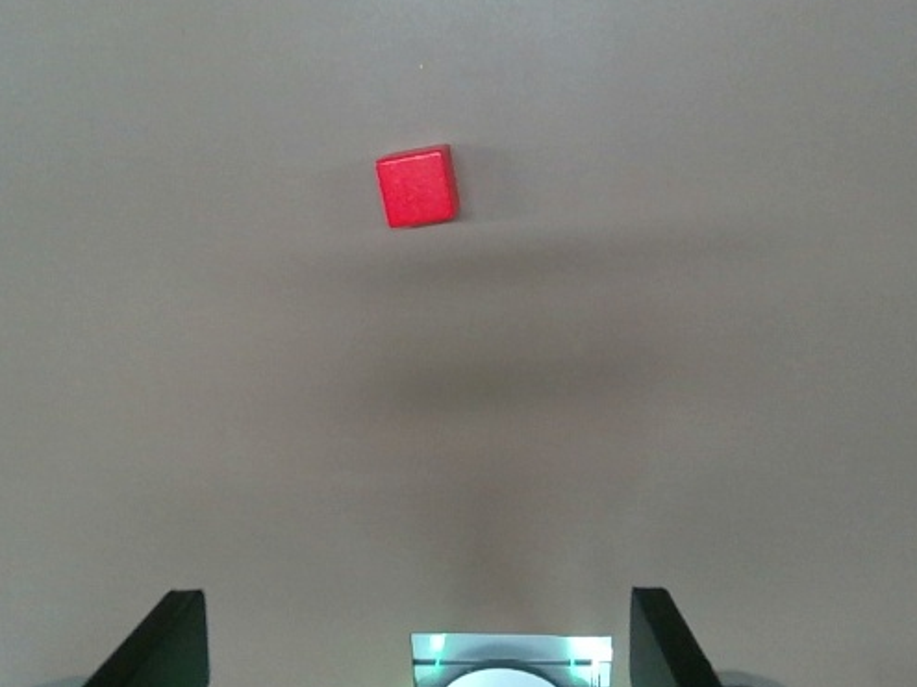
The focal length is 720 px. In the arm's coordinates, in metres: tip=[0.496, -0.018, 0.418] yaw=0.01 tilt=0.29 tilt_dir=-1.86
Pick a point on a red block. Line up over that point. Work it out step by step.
Red block: pixel (415, 178)
Going straight down, the gripper lands at: (498, 216)
Gap right in the image: about -0.056 m
Gap up in the image: about 0.038 m
Image right, in the arm's axes = (cos(yaw), sin(yaw)) = (cos(0.01), sin(0.01)) = (1.000, 0.010)
Image up, in the arm's axes = (-sin(yaw), cos(yaw)) = (-0.010, 1.000)
Move = gap right * image right + gap up * image up = -0.056 * (1.000, 0.010) + 0.038 * (-0.010, 1.000) = (-0.056, 0.037) m
New position = tip + move = (0.496, -0.018) + (-0.056, 0.037) = (0.440, 0.019) m
Distance to move = sqrt((-0.056)^2 + 0.037^2) = 0.067 m
Lined up already (within 0.02 m)? 0.067 >= 0.02, so no
